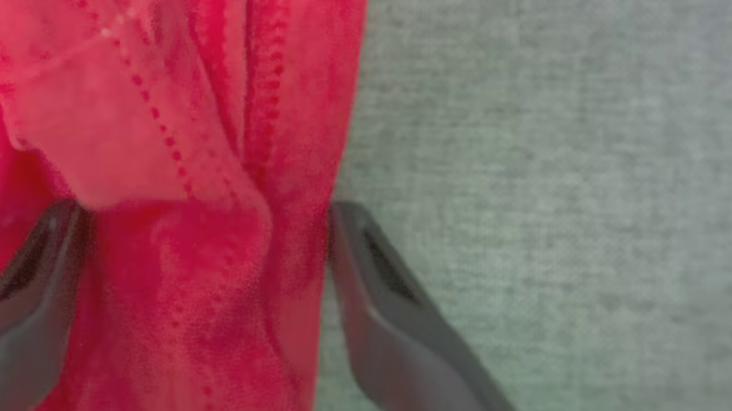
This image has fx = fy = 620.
**Give the depth of pixel (231, 295) relative to the camera. Round it.**
9cm

**Depth estimate for pixel (354, 354), please. Round it.**
9cm

**what depth is pixel (452, 128) at
Round it.**
10cm

**what is distance of pixel (41, 21) to the camera
Round it.**
7cm

**I need to know which is nearer the camera, pixel (702, 294) or pixel (197, 240).**
pixel (197, 240)

**Tell me the distance from the viewpoint to pixel (526, 296). Round it.**
10cm

